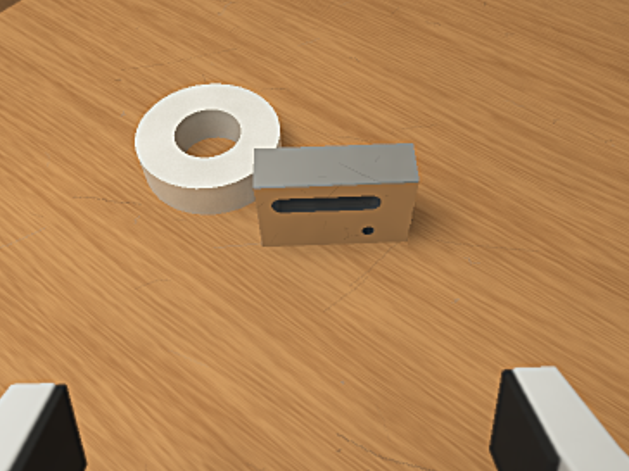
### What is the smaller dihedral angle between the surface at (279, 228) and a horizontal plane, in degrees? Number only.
90

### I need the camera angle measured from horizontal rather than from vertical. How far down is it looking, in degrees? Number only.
54

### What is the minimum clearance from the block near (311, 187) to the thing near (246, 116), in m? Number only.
0.007

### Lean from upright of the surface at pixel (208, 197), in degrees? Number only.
1

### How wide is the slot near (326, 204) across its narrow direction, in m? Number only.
0.009

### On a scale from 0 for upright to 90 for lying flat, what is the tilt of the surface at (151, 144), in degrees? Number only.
90

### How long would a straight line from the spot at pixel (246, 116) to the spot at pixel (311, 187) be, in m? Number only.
0.075

